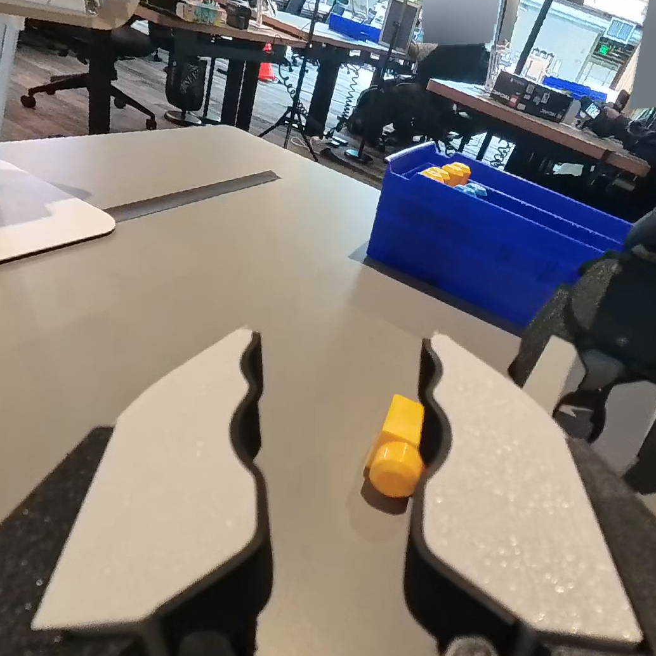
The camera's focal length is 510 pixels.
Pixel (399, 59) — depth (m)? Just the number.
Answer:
4.08
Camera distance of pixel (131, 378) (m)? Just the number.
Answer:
0.30
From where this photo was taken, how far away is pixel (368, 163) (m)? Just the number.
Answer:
4.22
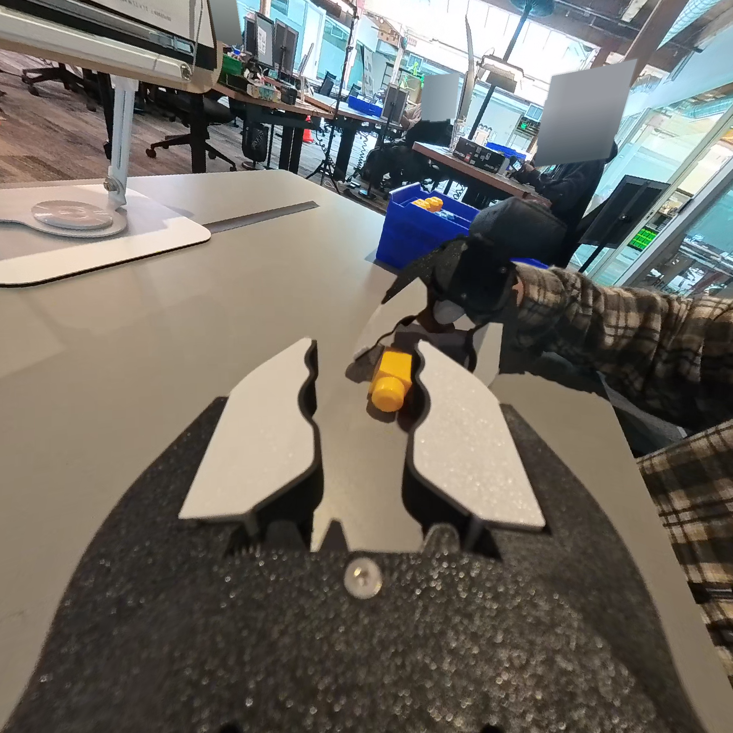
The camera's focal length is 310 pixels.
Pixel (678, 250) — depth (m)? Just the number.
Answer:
3.20
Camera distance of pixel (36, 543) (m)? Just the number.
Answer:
0.14
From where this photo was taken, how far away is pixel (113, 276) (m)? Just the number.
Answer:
0.29
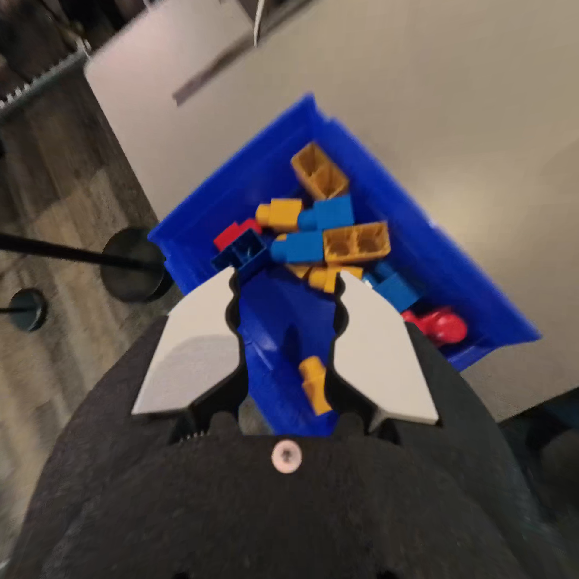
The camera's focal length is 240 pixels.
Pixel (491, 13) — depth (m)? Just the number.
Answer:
0.29
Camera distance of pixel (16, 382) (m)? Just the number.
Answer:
1.38
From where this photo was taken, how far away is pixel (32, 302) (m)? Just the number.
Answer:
1.34
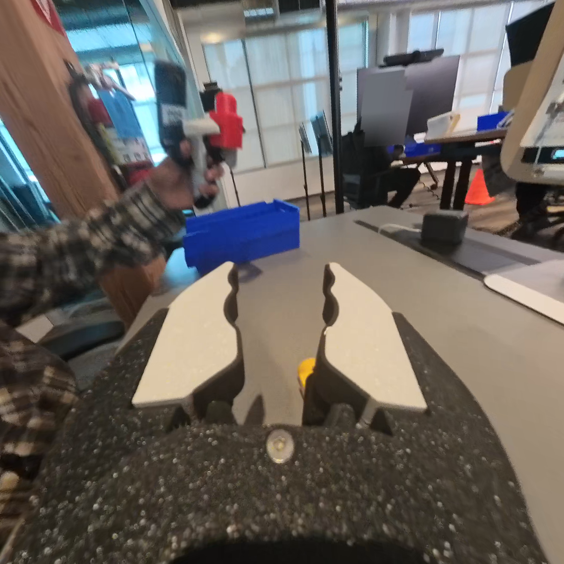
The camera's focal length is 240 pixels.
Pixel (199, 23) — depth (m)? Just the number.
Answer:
3.58
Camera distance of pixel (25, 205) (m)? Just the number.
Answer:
3.16
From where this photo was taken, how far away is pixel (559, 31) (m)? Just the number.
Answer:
0.27
